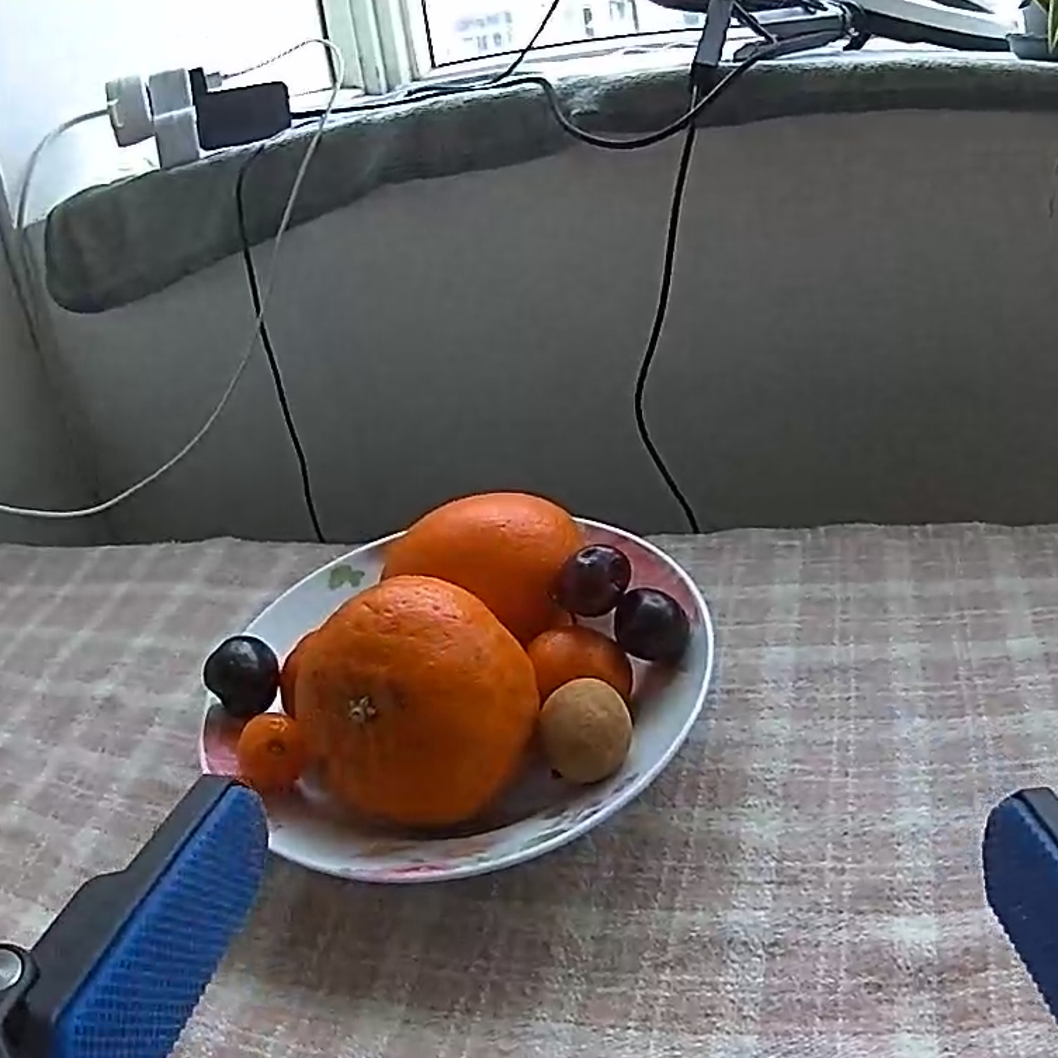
Input: If the brown round fruit near (585, 731) were laid flat and centered on top of the large orange near (420, 706), would it overhang the edges?
Output: no
Input: Trimming the picture from its left side, which would disappear sooner: the large orange near (420, 706) or the brown round fruit near (585, 731)?
Output: the large orange
Input: Counting items across the picture from one side, which side, left or right, should you count from for the brown round fruit near (585, 731) to be counted after the large orange near (420, 706)?
Output: left
